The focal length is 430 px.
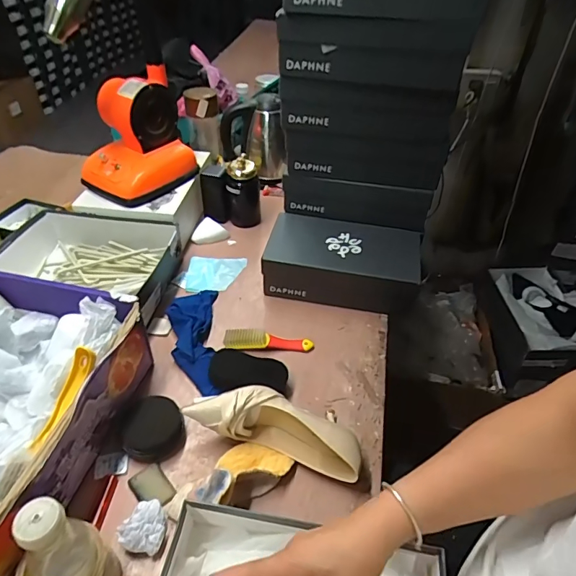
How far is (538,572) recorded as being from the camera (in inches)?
12.06

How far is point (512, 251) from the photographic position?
126.8 centimetres

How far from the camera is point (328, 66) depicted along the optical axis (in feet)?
2.316

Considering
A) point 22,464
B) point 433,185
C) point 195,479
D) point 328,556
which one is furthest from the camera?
point 433,185

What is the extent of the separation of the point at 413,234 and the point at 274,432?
49.7 centimetres

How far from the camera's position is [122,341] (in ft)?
2.003

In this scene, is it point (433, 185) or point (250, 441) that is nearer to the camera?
point (250, 441)

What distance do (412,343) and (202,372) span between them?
0.703 m

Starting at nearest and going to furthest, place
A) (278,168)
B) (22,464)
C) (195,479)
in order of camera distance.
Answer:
1. (22,464)
2. (195,479)
3. (278,168)

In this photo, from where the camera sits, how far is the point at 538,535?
40.0cm

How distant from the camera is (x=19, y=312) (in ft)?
2.400

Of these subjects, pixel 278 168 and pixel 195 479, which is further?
pixel 278 168

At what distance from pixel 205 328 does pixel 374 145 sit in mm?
451

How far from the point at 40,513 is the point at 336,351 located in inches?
19.57

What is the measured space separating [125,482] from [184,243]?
1.694 ft

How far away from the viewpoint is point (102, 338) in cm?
61.5

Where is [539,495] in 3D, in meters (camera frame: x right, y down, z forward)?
(0.209, 0.172, 0.360)

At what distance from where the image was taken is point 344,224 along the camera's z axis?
35.81 inches

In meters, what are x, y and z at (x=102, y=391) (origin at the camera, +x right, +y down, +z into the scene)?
(-0.252, 0.141, 0.592)

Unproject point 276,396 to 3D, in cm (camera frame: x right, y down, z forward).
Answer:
(-1.7, 15.7, 62.9)

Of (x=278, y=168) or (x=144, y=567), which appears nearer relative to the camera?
(x=144, y=567)

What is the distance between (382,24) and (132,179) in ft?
1.814

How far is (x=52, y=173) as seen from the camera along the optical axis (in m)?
1.159
